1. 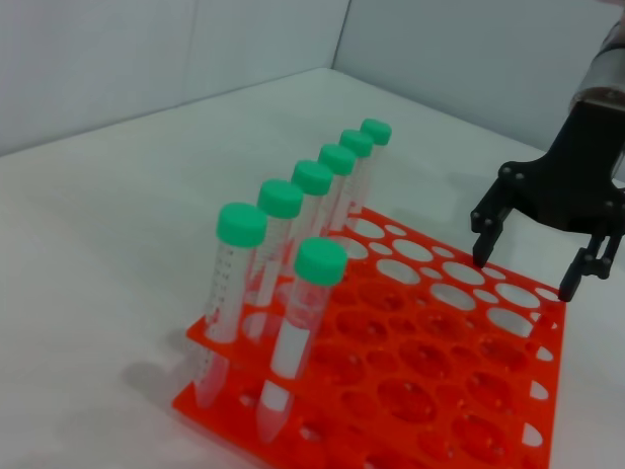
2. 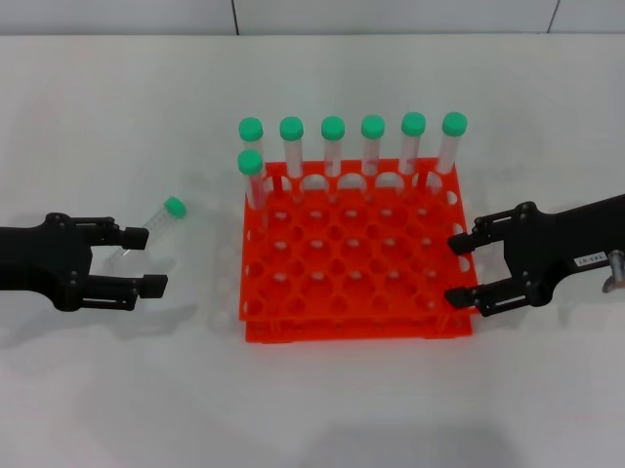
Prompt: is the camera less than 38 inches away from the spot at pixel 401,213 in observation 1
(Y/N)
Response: Y

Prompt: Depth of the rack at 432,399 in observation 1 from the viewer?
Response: It's 11.4 inches away.

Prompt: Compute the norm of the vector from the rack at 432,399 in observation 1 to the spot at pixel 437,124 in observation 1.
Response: About 24.9 inches.

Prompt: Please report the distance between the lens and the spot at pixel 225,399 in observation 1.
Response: Estimated at 12.1 inches.

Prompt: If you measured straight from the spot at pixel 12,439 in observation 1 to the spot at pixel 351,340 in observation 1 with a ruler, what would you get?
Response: The distance is about 6.4 inches.

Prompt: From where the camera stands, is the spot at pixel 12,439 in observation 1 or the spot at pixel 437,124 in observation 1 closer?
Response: I'd say the spot at pixel 12,439 in observation 1.

